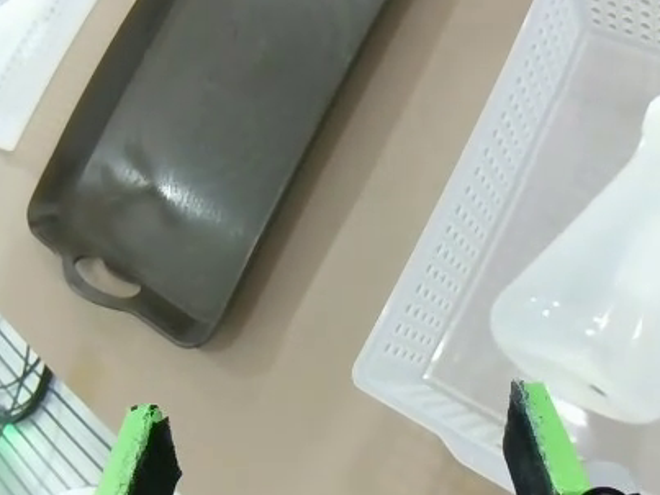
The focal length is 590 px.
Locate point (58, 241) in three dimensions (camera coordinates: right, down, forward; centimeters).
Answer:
(-26.0, -0.7, 53.0)

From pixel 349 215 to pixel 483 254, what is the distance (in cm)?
10.2

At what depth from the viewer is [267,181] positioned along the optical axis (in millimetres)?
454

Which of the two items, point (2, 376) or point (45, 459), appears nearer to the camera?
point (45, 459)

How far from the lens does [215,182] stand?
476 mm

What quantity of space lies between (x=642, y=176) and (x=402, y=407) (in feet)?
0.586

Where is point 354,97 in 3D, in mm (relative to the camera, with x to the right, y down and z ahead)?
(19, -114, 443)

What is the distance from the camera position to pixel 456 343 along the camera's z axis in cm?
36.1

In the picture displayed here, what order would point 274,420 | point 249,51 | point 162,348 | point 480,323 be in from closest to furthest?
point 480,323, point 274,420, point 162,348, point 249,51

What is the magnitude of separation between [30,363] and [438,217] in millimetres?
651

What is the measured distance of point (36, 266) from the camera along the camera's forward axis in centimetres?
56.5

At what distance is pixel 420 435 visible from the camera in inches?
14.03

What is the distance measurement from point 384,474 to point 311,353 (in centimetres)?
9.7

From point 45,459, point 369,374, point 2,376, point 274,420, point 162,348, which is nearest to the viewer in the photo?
point 369,374

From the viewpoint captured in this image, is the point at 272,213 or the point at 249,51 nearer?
the point at 272,213

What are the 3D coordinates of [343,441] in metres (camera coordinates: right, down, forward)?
(0.009, 0.128, 0.378)

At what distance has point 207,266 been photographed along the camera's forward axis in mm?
458

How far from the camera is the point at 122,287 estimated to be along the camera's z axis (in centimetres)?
49.3

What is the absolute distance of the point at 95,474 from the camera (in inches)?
25.36

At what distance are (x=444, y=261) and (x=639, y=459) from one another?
16.4 centimetres

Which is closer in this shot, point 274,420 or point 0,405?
point 274,420

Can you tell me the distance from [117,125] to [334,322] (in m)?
0.314

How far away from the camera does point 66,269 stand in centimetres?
49.0
